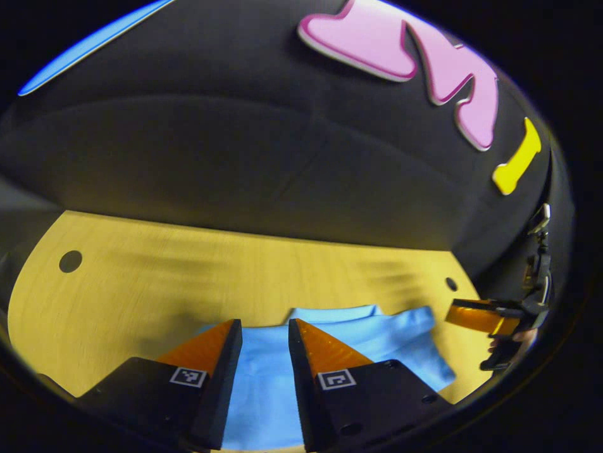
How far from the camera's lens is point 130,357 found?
121mm

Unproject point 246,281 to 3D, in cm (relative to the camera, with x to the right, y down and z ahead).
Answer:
(-7.8, 9.1, 27.6)

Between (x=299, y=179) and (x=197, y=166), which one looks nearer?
(x=197, y=166)

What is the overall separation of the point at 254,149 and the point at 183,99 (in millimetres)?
87

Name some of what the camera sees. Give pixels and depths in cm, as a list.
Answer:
- table [149, 284]: 21.2 cm

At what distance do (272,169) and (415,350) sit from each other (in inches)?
14.90

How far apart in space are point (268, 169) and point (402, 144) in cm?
15.2

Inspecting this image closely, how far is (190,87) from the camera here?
0.105m

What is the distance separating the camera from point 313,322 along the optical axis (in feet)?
0.819

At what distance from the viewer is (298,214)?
290 millimetres

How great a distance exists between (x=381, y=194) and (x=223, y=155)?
204 millimetres

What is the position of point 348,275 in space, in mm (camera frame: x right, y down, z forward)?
(87, 98, 345)

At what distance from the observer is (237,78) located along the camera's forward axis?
0.357 feet

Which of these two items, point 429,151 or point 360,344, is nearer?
point 429,151

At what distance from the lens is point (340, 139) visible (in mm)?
177

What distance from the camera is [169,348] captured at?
0.160m

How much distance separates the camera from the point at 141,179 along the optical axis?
0.188 m
